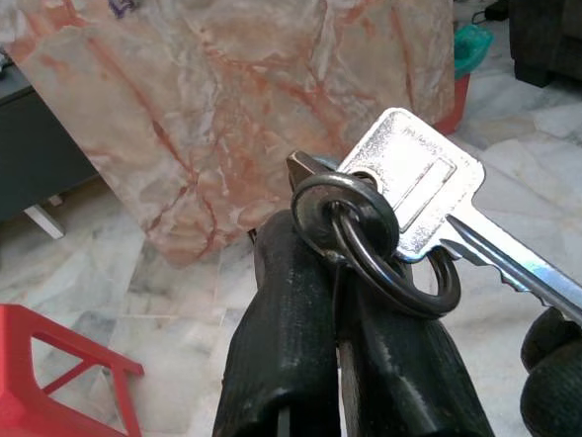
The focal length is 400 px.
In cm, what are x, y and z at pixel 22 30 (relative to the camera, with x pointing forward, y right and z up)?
(59.7, -39.6, 27.7)

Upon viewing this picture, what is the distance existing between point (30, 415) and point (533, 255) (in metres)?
0.76

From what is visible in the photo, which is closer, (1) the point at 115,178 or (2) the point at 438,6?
(1) the point at 115,178

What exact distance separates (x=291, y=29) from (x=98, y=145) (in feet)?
1.40

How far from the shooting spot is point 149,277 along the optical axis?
4.213 feet

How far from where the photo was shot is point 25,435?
1.996 ft

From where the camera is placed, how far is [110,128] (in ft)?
2.37

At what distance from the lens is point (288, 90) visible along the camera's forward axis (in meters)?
0.84

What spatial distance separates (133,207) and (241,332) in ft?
2.71

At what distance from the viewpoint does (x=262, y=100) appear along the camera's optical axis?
0.83 meters

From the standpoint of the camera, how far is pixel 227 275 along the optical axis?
4.006ft

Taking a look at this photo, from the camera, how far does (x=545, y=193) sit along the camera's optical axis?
1.12 m

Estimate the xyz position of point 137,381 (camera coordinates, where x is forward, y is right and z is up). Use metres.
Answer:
(1.042, -0.399, -0.423)

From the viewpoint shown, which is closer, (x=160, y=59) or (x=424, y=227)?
(x=424, y=227)

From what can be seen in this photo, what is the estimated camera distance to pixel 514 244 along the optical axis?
0.251ft

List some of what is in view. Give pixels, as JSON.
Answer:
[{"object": "metal ring", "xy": [389, 287]}]

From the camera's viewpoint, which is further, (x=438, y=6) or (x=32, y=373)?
(x=438, y=6)

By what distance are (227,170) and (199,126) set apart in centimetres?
12.1
